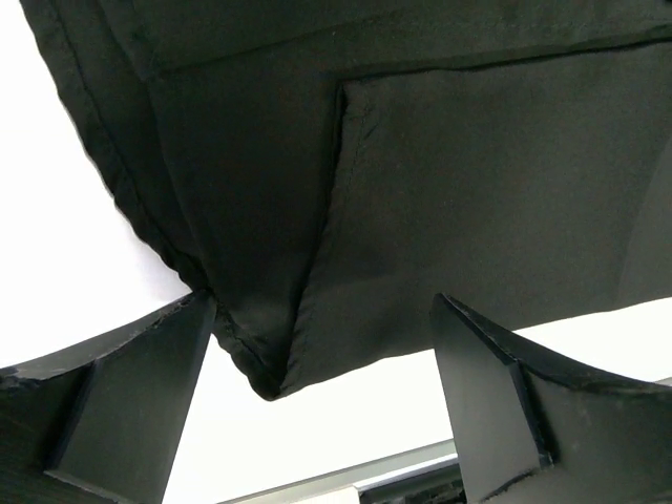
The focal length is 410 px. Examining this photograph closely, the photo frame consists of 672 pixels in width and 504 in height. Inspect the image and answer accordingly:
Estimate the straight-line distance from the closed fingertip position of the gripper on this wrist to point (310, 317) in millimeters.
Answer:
12

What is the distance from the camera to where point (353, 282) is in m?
0.155

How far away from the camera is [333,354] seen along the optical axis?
17.0cm

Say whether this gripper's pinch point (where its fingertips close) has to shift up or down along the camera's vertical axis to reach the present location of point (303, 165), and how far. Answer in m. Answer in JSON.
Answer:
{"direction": "up", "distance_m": 0.044}

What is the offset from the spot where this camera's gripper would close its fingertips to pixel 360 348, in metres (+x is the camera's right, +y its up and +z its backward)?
(0.016, -0.022, -0.024)

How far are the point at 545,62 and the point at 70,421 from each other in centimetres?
14.8

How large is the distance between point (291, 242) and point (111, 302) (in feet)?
0.224

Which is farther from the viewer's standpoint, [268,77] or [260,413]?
[260,413]

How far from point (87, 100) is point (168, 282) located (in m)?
0.064

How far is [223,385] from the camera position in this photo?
18.4 centimetres

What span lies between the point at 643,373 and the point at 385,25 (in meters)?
0.281

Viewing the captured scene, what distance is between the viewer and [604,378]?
7.1 cm

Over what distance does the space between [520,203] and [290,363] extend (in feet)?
0.352

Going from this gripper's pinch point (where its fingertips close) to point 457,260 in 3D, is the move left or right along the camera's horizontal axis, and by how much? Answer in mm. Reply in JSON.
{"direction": "right", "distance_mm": 53}

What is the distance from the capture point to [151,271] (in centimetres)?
14.2

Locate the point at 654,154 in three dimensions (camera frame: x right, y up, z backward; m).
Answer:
(0.120, 0.038, -0.154)

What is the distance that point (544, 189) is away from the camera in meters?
0.151

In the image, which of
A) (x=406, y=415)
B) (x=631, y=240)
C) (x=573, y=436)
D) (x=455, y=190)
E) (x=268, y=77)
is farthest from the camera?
(x=406, y=415)

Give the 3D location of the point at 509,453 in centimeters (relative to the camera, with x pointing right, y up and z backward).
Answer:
(3.5, -4.0, -8.2)

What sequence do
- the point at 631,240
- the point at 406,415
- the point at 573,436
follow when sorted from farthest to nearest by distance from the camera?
1. the point at 406,415
2. the point at 631,240
3. the point at 573,436

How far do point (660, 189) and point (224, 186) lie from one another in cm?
17.1

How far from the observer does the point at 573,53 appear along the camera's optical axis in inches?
4.84

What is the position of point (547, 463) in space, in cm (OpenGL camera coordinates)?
(3.5, -3.5, -6.8)

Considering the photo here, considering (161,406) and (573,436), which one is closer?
(573,436)

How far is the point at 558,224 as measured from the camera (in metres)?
0.162

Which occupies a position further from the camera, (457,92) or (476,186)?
(476,186)

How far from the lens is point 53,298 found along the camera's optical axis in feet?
0.457
